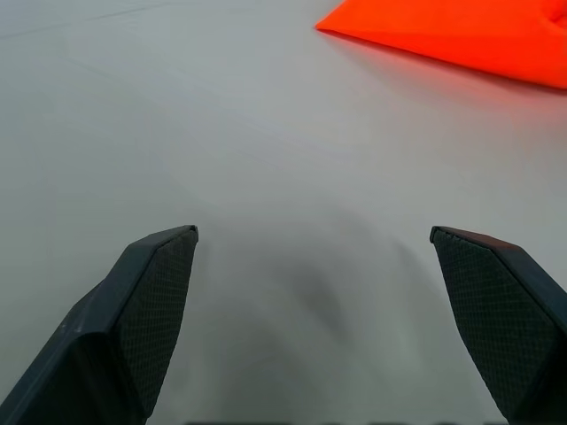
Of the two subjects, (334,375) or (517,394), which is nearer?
(517,394)

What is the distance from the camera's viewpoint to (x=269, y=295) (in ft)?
0.372

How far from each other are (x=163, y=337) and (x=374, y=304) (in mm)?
68

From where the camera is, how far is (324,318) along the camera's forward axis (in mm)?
111

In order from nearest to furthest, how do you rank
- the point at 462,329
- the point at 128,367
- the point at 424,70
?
the point at 128,367
the point at 462,329
the point at 424,70

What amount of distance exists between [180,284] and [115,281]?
23mm

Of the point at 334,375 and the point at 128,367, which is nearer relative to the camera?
the point at 128,367

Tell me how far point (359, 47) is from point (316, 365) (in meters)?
0.197

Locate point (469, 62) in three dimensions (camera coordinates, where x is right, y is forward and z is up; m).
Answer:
(0.109, 0.205, 0.089)

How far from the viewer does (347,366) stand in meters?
0.102

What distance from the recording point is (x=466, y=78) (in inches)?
8.00

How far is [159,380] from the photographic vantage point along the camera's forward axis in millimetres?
71

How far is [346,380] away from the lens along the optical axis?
0.099 m

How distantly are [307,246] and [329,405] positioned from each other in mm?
51

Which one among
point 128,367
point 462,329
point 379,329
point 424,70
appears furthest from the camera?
point 424,70

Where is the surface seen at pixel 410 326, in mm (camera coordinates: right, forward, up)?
(39, 108, -35)

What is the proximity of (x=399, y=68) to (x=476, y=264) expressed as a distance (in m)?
0.165

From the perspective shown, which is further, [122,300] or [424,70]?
[424,70]

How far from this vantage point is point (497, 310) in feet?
0.228

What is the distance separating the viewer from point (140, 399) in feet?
0.207

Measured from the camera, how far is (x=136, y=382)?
6.2 cm

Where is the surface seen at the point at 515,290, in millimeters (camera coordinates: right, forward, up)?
(43, 65, -15)

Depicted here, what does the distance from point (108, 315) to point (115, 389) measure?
0.047 feet
